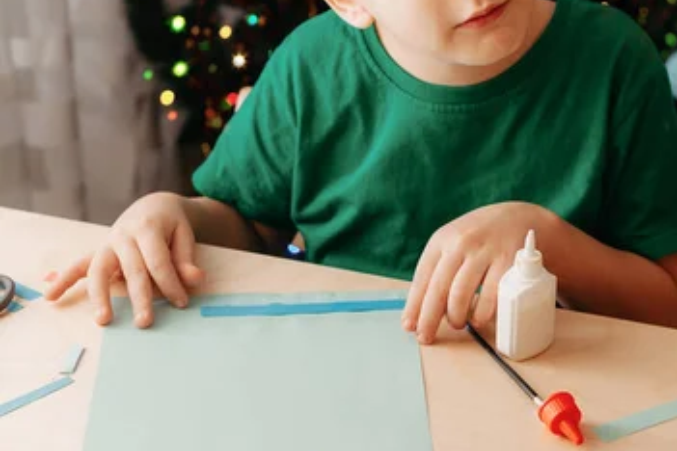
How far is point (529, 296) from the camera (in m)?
0.891
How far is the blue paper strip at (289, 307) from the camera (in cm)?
99.2
